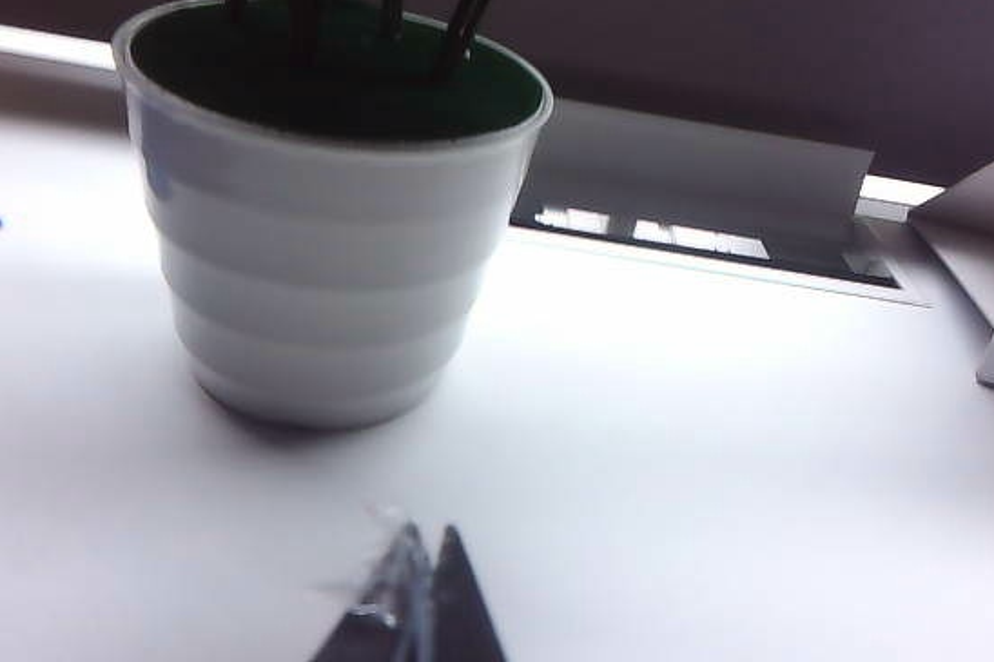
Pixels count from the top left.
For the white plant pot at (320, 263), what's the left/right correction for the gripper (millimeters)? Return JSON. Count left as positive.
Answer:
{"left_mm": 56}
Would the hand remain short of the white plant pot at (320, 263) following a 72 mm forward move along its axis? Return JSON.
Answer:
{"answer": true}
